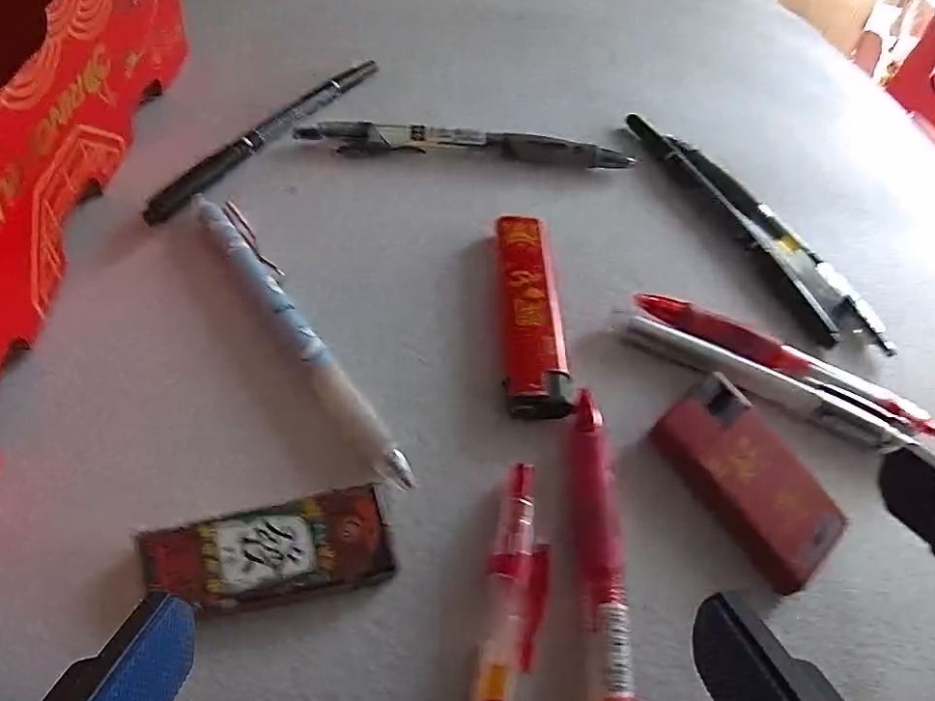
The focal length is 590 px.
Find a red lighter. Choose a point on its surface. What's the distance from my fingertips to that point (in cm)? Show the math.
Where the fingertips would meet: pixel (440, 583), depth ≈ 13.1 cm
Red lighter: pixel (529, 309), depth ≈ 18.1 cm
Forward = object depth − fingertip depth = 18.1 − 13.1 = 5.0 cm
Right of the fingertips ≈ 2.8 cm
Down from the fingertips ≈ -7.2 cm
Straight-line distance = √(forward² + right² + down²) = √(5.0² + 2.8² + (-7.2)²) = 9.2 cm
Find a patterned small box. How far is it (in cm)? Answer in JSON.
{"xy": [269, 549], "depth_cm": 14.0}
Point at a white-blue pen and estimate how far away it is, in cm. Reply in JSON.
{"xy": [302, 340], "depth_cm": 17.1}
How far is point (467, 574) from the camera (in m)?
0.149
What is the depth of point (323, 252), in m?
0.194
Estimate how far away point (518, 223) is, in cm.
19.9
